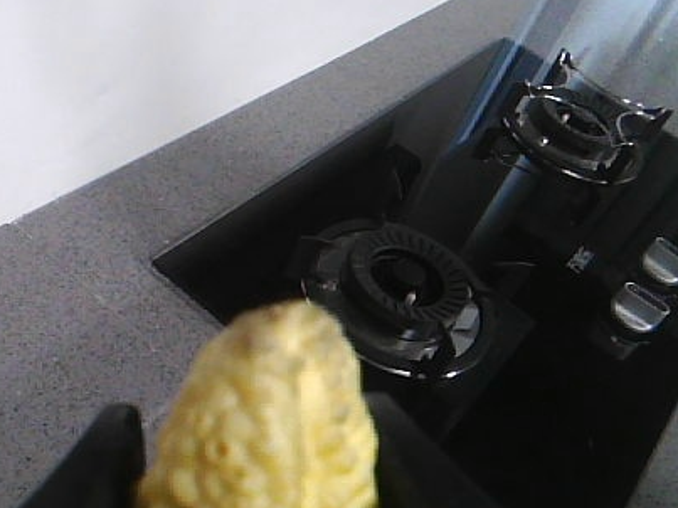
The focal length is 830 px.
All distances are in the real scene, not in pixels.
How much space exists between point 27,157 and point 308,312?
56.7 centimetres

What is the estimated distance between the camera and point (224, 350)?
100mm

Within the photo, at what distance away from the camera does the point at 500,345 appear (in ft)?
2.42

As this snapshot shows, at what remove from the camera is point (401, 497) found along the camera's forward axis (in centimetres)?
9.1

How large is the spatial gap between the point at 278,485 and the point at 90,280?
1.900 ft

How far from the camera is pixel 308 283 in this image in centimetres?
69.2

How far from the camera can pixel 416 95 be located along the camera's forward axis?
0.99m

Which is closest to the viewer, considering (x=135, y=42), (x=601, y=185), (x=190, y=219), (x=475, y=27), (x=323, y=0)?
(x=135, y=42)

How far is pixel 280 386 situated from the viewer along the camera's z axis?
0.09m

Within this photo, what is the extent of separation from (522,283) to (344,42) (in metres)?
0.37

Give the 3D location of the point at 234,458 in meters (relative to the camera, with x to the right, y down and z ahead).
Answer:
(-0.011, 0.022, 0.090)

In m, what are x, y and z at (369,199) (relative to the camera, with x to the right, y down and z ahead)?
(0.029, -0.054, 0.822)

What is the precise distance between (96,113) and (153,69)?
0.07 meters

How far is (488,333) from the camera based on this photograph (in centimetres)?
72.9

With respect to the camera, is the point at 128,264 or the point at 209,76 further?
the point at 209,76

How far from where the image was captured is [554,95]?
102.4 cm

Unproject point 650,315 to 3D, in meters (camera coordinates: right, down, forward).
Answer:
(0.276, 0.055, 0.790)

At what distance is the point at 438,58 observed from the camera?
1080mm

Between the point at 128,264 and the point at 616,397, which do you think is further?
the point at 616,397

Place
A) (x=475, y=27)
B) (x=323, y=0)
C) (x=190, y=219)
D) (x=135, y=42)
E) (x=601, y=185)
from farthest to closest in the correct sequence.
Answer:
(x=475, y=27)
(x=601, y=185)
(x=323, y=0)
(x=190, y=219)
(x=135, y=42)

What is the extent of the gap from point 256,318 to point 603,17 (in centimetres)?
136.1

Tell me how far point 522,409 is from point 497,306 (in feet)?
0.35

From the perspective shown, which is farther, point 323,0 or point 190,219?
point 323,0
